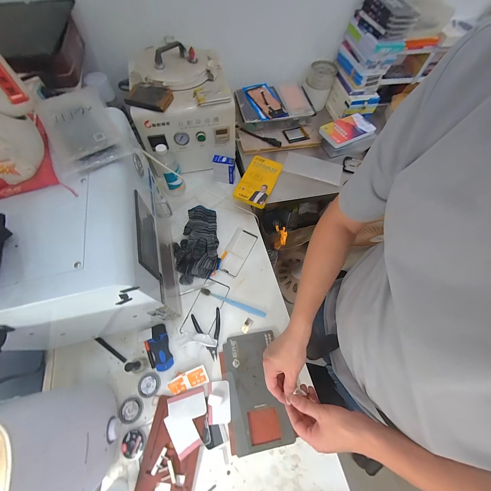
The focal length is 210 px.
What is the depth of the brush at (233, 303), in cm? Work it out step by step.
Opposite edges: (201, 290), (265, 316)
Actual size across the view ~ 19.1 cm
Size in pixels = sqrt((265 - 201)**2 + (316 - 290)**2) = 69 px
Distance = focal length * actual size / size in pixels = 210 * 19.1 / 69 = 58.1 cm
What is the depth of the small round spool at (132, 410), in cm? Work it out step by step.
Opposite edges: (130, 397), (130, 424)
Actual size across the view ~ 5.9 cm
Size in pixels = 424 - 397 = 27 px
Distance = focal length * actual size / size in pixels = 210 * 5.9 / 27 = 45.9 cm
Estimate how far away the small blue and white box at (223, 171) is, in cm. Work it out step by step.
Opposite edges: (224, 156), (224, 183)
Actual size across the view ~ 9.3 cm
Size in pixels = 183 - 156 = 27 px
Distance = focal length * actual size / size in pixels = 210 * 9.3 / 27 = 72.3 cm
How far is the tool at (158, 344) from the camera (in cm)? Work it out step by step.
Opposite edges: (153, 326), (164, 371)
Actual size across the view ~ 11.4 cm
Size in pixels = sqrt((164 - 153)**2 + (371 - 326)**2) = 46 px
Distance = focal length * actual size / size in pixels = 210 * 11.4 / 46 = 52.0 cm
